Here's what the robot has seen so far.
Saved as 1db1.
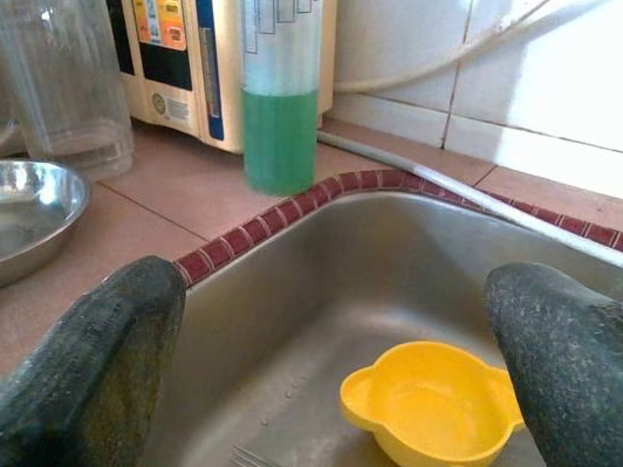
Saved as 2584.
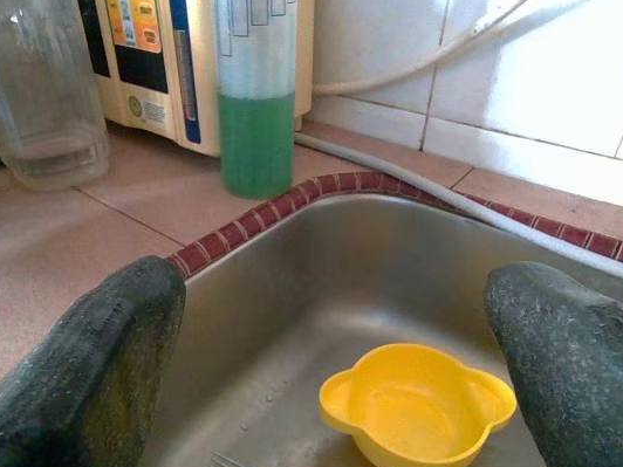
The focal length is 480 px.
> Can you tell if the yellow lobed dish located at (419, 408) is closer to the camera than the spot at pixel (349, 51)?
yes
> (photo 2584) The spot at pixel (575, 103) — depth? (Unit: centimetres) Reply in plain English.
Around 39.1 centimeters.
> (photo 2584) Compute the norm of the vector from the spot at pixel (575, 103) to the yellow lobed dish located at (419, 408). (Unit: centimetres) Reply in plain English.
They're about 27.8 centimeters apart.
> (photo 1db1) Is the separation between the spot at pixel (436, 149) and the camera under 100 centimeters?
yes
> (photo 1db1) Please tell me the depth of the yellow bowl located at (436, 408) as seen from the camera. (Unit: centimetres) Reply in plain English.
Its depth is about 37.6 centimeters.
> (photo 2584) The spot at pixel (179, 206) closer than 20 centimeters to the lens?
no
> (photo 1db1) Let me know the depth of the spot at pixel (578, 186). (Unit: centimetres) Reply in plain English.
42.1 centimeters, roughly.
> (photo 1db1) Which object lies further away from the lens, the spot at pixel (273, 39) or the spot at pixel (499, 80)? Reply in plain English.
The spot at pixel (499, 80) is the more distant one.
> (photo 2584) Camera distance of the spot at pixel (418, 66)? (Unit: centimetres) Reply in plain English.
44.2 centimeters.
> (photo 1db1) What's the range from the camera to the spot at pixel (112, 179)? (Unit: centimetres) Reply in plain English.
Maybe 40.5 centimeters.
